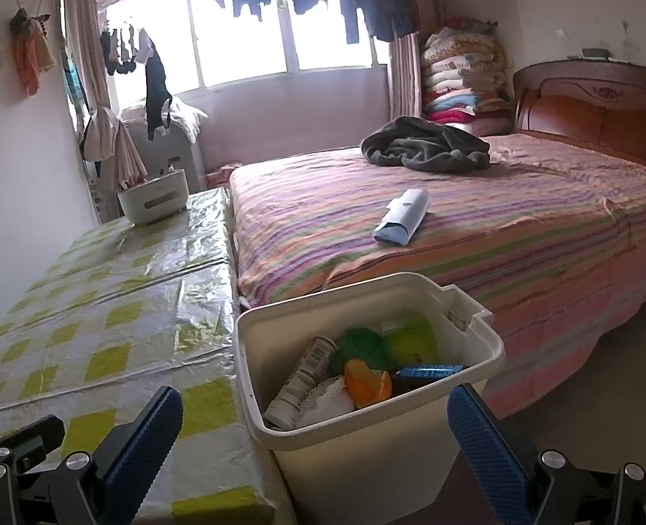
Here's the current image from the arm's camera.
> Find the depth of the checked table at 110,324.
About 1.2 feet.
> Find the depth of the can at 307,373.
About 1.0 feet.
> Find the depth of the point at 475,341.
About 0.9 feet.
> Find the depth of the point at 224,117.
About 8.3 feet.
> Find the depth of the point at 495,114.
About 7.2 feet.
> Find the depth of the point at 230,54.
About 7.8 feet.
